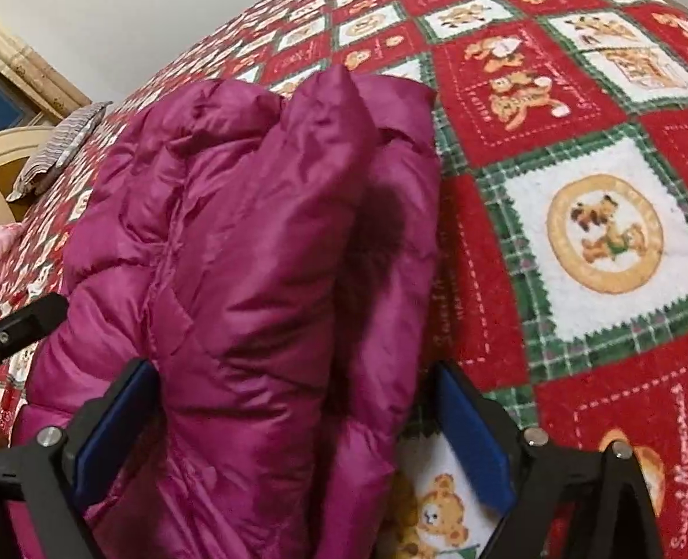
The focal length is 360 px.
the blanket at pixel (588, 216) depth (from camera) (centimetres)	11.5
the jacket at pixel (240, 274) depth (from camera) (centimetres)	7.7
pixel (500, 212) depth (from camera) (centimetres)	13.5
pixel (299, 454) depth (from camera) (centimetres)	7.9
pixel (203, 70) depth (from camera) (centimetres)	57.8
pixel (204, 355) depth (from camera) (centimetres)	7.5
